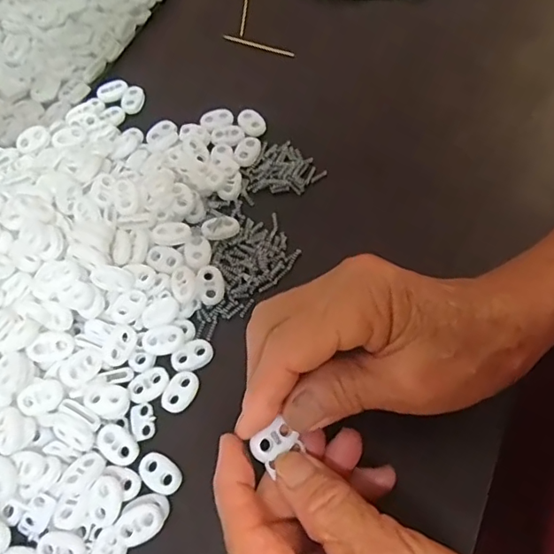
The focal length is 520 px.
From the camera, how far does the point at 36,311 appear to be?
26.7 cm

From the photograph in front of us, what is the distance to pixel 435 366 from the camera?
0.187 m

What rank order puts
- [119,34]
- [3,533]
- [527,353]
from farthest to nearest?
[119,34], [3,533], [527,353]

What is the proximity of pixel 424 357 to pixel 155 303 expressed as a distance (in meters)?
0.158

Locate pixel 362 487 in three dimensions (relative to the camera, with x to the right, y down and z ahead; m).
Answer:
(0.038, 0.093, 0.230)

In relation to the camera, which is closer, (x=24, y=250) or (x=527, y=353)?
(x=527, y=353)

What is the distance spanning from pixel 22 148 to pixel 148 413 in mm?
186

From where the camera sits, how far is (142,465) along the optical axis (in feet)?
0.836

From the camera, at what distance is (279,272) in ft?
0.982

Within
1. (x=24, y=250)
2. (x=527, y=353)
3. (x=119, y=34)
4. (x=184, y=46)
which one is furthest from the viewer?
(x=184, y=46)

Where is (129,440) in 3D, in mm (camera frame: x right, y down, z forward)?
(-74, 82, 261)

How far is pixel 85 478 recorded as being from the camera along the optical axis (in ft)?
0.812

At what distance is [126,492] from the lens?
0.250 metres

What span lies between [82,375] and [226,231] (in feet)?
0.365

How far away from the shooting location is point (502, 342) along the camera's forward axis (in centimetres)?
19.4

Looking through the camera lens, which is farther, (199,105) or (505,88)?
(199,105)

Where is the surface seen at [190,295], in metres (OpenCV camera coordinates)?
(-0.047, 0.010, 0.285)

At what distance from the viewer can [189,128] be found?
346 millimetres

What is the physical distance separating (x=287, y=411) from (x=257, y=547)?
52 millimetres

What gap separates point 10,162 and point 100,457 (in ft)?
0.618

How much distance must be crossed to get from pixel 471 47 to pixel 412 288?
0.944ft

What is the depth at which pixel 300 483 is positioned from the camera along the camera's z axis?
0.674 ft

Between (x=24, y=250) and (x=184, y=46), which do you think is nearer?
(x=24, y=250)
